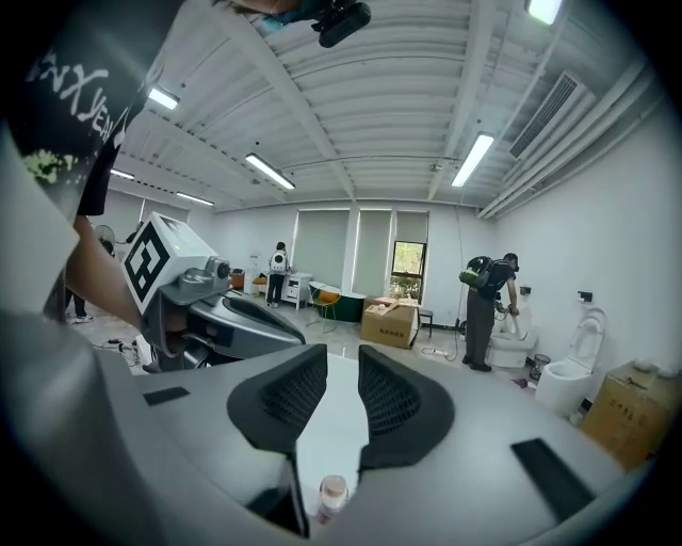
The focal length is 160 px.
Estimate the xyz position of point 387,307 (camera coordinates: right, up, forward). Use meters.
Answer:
(0.782, -0.656, 2.678)

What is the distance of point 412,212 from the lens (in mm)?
3514

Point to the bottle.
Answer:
(333, 497)

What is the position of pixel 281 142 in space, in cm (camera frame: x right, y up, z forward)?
(-95.5, 202.7, 209.8)

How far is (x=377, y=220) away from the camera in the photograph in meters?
3.701

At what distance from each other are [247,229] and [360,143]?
13.972 feet

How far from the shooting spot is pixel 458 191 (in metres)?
2.731

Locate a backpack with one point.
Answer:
(474, 272)

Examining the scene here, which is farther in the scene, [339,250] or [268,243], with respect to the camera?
[268,243]

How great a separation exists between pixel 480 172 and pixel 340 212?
9.994ft

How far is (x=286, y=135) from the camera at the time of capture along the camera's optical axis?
1.951 metres

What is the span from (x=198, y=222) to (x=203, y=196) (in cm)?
146.5

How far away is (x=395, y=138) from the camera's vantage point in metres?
1.810

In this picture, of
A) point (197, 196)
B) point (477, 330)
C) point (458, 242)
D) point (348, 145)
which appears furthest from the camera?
point (197, 196)

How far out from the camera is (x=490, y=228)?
275.9 centimetres

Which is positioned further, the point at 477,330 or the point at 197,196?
the point at 197,196

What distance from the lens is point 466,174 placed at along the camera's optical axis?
1760 millimetres

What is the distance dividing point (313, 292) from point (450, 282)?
2.935 metres

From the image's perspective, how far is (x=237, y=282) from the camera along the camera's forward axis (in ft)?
15.067
